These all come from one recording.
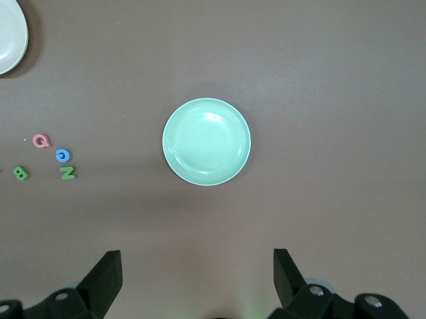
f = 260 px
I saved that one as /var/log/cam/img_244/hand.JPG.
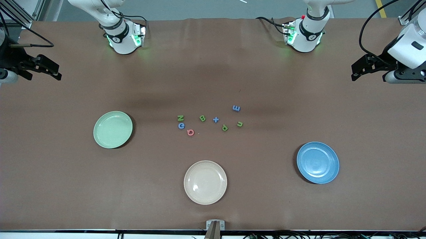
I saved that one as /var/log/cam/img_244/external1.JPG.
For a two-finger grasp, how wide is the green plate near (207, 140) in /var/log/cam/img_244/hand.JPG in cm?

20.0 cm

